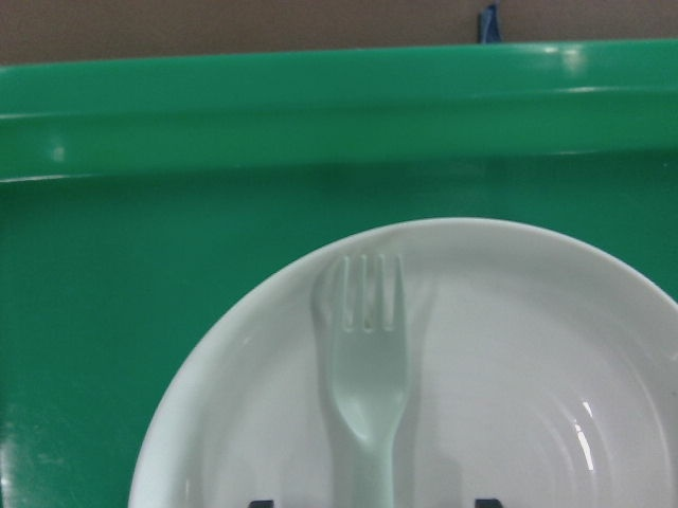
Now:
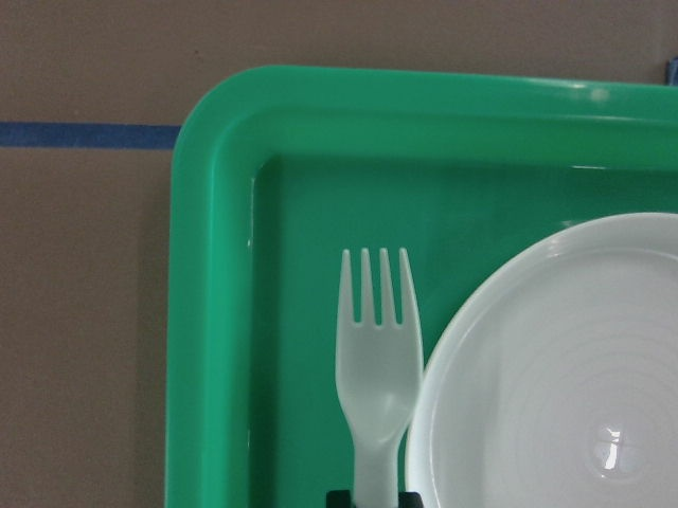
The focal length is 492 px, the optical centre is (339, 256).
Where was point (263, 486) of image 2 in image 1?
out of view
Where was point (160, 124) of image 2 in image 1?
out of view
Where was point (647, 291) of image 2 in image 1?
[461, 315]
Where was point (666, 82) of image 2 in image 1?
[479, 39]
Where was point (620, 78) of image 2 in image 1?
[413, 41]
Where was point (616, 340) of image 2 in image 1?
[425, 381]
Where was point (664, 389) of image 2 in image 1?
[496, 438]
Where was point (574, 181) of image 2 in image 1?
[361, 180]
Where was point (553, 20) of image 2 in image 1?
out of view
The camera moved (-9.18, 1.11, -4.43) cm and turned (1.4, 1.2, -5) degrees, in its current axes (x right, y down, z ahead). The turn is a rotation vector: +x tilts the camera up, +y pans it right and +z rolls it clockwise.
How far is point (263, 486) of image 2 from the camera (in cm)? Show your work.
In image 1: out of view, so can't triangulate
Depth ~ 19.7 cm
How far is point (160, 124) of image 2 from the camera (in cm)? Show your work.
In image 1: out of view, so can't triangulate
Depth ~ 19.5 cm
